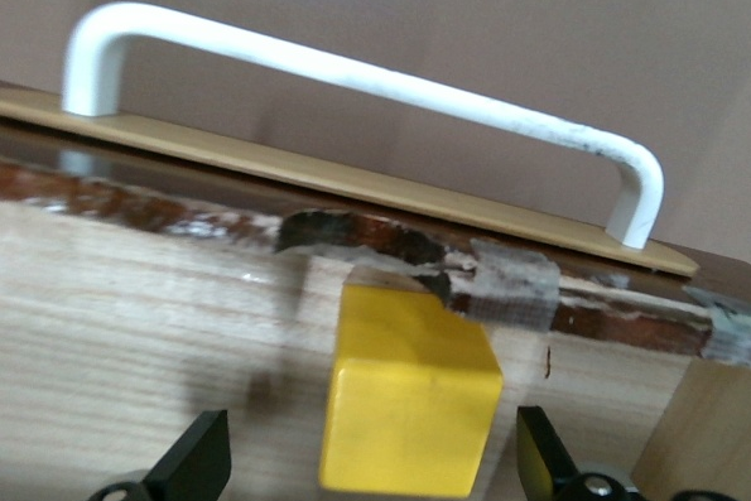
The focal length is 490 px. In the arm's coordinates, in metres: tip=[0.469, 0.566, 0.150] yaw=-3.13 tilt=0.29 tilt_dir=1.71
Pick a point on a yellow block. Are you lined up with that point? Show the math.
Yellow block: at (417, 379)
Spot straight below the gripper: (374, 416)
Error right in the picture: about 0.013 m
Error up in the picture: about 0.031 m
Picture right, in the arm's axes = (cos(yaw), sin(yaw)) = (cos(-3.13), sin(-3.13)) = (-1.000, -0.012)
Picture up, in the arm's axes = (-sin(yaw), cos(yaw)) = (0.012, -1.000)
Move = error right * picture right + error up * picture up = 0.013 * (-1.000, -0.012) + 0.031 * (0.012, -1.000) = (-0.013, -0.031) m
New position = tip + move = (0.469, 0.566) + (-0.013, -0.031) = (0.456, 0.535) m
Length of the move = sqrt((-0.013)^2 + (-0.031)^2) = 0.034 m
Lined up (within 0.02 m)? 0.034 >= 0.02, so no
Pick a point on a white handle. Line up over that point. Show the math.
White handle: at (102, 34)
Spot straight below the gripper: (374, 416)
Error right in the picture: about -0.062 m
Error up in the picture: about 0.120 m
Picture right, in the arm's axes = (cos(yaw), sin(yaw)) = (cos(-3.13), sin(-3.13)) = (-1.000, -0.012)
Picture up, in the arm's axes = (-sin(yaw), cos(yaw)) = (0.012, -1.000)
Move = error right * picture right + error up * picture up = -0.062 * (-1.000, -0.012) + 0.120 * (0.012, -1.000) = (0.063, -0.119) m
New position = tip + move = (0.469, 0.566) + (0.063, -0.119) = (0.532, 0.447) m
Length of the move = sqrt(0.063^2 + (-0.119)^2) = 0.135 m
Already lined up (within 0.02 m)? 0.135 >= 0.02, so no
